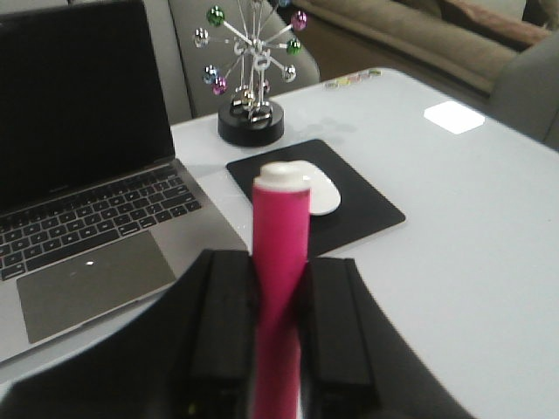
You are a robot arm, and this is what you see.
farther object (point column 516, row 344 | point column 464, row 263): Point column 464, row 263.
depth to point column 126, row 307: 16 inches.
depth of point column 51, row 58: 19 inches.
